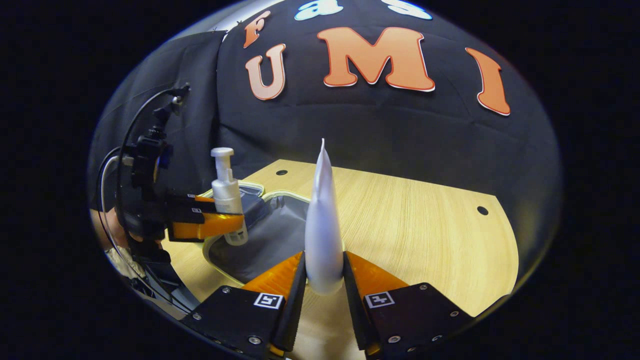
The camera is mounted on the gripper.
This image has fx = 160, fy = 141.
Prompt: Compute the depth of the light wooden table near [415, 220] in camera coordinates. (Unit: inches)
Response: 15.1 in

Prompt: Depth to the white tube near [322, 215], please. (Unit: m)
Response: 0.116 m

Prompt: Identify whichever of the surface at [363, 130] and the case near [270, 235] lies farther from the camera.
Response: the surface at [363, 130]

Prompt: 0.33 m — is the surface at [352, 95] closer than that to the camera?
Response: no

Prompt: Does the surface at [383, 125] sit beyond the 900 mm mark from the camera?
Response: no

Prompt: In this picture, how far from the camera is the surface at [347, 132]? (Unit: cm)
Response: 55.2 cm

